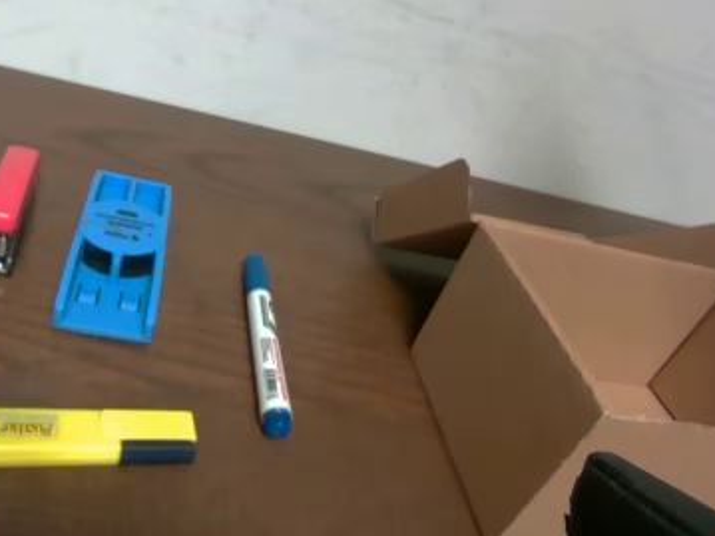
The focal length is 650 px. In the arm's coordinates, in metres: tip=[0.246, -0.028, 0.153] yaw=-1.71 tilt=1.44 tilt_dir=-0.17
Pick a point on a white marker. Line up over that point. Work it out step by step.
White marker: at (265, 339)
Where the gripper would land: below the image
Error right in the image ≈ 0.042 m
Error up in the image ≈ 0.209 m
Image right, in the arm's axes = (cos(yaw), sin(yaw)) = (cos(-1.71), sin(-1.71)) = (-0.139, -0.990)
Image up, in the arm's axes = (-sin(yaw), cos(yaw)) = (0.990, -0.139)
Move = error right * image right + error up * image up = 0.042 * (-0.139, -0.990) + 0.209 * (0.990, -0.139) = (0.201, -0.071) m
Target = tip + move = (0.246, -0.028) + (0.201, -0.071) = (0.447, -0.099) m
Distance to move = sqrt(0.201^2 + (-0.071)^2) = 0.213 m
Lined up before the move (within 0.02 m)? 0.213 >= 0.02, so no
